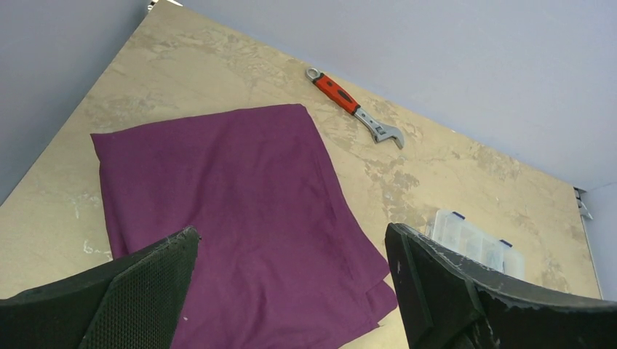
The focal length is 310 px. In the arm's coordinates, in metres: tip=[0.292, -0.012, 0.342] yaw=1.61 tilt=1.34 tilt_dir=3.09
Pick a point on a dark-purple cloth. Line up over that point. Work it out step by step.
Dark-purple cloth: at (225, 172)
Where the gripper would land: (226, 294)
Gap right in the picture ≈ -0.021 m
Gap up in the picture ≈ 0.156 m
Picture right, in the arm's axes = (cos(yaw), sin(yaw)) = (cos(1.61), sin(1.61)) = (-0.039, 0.999)
Picture up, in the arm's axes = (-sin(yaw), cos(yaw)) = (-0.999, -0.039)
Move = gap right × picture right + gap up × picture up = -0.021 × (-0.039, 0.999) + 0.156 × (-0.999, -0.039) = (-0.155, -0.027) m
Goal = tip + move = (0.292, -0.012) + (-0.155, -0.027) = (0.137, -0.039) m
Distance to move = √((-0.155)² + (-0.027)²) = 0.157 m
Lined up already (within 0.02 m)? 0.157 ≥ 0.02, so no
